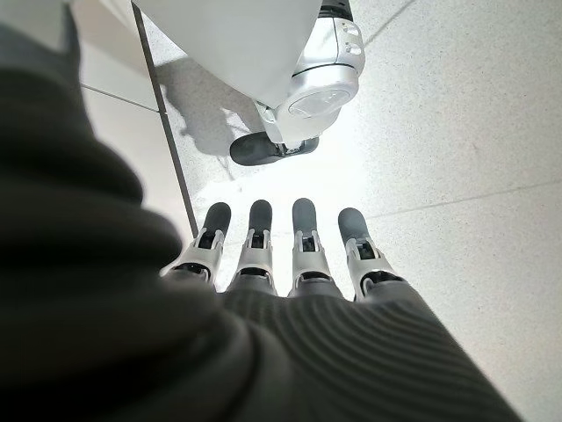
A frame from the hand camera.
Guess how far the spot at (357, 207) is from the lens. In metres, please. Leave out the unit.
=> 0.570
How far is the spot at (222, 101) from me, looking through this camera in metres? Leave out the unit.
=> 0.530
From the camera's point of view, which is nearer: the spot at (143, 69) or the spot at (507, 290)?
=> spot at (143, 69)
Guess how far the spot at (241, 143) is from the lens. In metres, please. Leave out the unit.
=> 0.534
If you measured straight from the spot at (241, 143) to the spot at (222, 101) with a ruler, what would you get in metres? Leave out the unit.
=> 0.093
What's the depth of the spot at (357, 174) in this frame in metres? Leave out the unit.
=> 0.562
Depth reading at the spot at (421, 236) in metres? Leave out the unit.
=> 0.579
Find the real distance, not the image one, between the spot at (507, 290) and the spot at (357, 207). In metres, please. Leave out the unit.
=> 0.399
